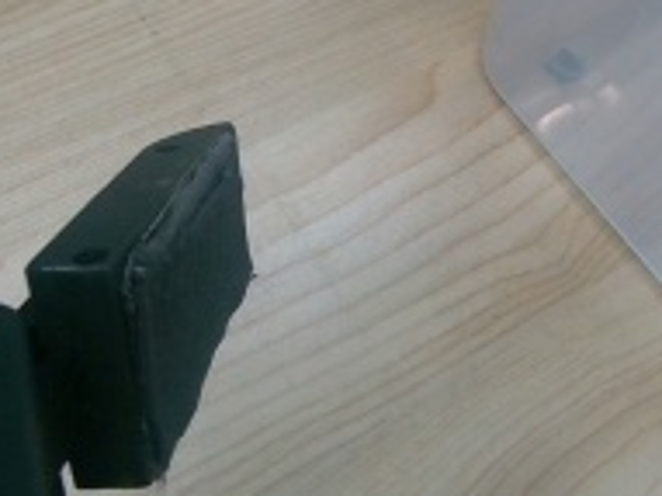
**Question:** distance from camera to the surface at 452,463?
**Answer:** ~180 mm.

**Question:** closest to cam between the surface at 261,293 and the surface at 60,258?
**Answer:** The surface at 60,258.

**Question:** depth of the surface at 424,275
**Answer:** ~201 mm.

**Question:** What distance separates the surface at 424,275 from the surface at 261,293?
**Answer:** ~43 mm.

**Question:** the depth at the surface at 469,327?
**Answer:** ~195 mm.

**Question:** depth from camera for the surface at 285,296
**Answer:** ~199 mm.

